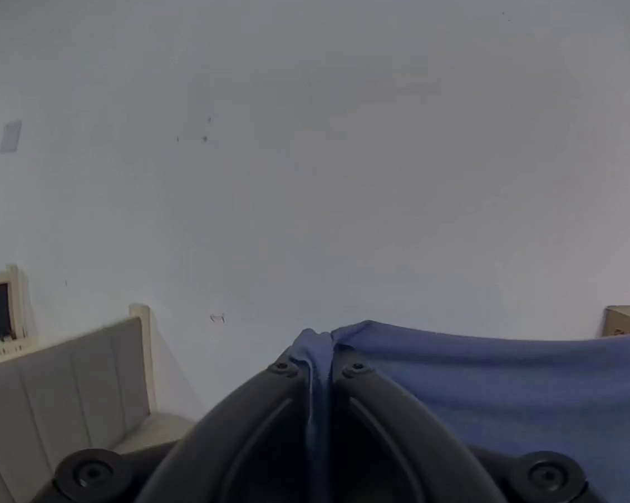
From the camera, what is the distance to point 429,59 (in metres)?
0.781

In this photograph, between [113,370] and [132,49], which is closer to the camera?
[113,370]

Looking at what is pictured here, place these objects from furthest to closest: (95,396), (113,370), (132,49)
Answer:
1. (132,49)
2. (113,370)
3. (95,396)

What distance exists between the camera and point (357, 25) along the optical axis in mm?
804

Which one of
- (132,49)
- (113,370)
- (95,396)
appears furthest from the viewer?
(132,49)

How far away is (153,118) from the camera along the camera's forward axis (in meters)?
0.928

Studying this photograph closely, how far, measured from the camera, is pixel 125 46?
932 millimetres

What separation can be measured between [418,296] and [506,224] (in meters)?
0.327

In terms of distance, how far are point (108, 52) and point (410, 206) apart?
4.334 feet

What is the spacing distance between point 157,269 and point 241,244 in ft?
1.034

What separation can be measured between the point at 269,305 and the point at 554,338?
888 mm

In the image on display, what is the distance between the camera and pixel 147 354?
0.959 meters

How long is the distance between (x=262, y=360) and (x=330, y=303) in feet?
0.912

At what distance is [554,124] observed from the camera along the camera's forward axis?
73.2 centimetres

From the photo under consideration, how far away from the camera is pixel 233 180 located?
2.945 ft

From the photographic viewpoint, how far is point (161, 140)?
3.044ft

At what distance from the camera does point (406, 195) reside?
0.827m

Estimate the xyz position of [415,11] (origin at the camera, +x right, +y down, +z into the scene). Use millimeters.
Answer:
(321, -754, 769)

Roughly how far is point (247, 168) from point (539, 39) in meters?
1.065

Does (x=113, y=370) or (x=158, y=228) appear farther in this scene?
(x=158, y=228)

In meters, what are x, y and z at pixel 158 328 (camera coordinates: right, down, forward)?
(-0.524, 0.272, 0.975)

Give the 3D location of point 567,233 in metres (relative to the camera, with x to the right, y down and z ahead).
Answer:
(0.759, -0.032, 0.755)

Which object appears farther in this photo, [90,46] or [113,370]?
[90,46]
